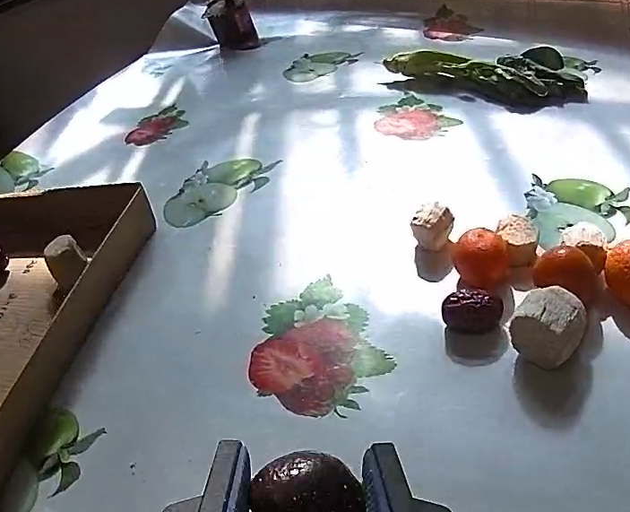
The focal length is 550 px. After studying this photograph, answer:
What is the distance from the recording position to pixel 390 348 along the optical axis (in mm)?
271

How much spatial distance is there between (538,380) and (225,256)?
20.7 centimetres

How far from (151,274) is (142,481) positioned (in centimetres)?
15.4

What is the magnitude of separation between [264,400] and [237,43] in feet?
1.952

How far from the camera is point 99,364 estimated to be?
0.980 feet

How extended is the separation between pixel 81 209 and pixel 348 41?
1.321 feet

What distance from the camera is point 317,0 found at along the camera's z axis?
72.4cm

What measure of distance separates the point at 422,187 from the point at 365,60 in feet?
0.898

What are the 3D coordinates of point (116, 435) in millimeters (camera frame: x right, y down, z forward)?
(-101, 90, 256)

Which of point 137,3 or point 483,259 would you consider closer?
point 483,259

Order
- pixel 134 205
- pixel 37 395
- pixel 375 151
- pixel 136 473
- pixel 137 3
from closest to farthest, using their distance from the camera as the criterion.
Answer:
1. pixel 136 473
2. pixel 37 395
3. pixel 134 205
4. pixel 375 151
5. pixel 137 3

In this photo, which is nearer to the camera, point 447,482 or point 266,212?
point 447,482

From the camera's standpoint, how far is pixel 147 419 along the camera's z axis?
0.263 metres

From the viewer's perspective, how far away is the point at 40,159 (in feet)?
1.767

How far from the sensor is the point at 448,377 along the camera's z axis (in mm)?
251

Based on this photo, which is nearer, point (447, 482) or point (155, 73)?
point (447, 482)

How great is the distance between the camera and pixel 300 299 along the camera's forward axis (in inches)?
12.22

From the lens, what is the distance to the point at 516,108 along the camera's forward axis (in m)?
0.445

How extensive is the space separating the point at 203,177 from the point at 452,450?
1.005ft

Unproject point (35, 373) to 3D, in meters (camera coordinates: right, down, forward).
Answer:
(-0.152, 0.061, 0.266)

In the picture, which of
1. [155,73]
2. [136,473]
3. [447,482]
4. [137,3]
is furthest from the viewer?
[137,3]

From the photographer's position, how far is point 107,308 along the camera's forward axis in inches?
13.26

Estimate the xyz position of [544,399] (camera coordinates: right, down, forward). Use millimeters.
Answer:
(106, 64, 231)
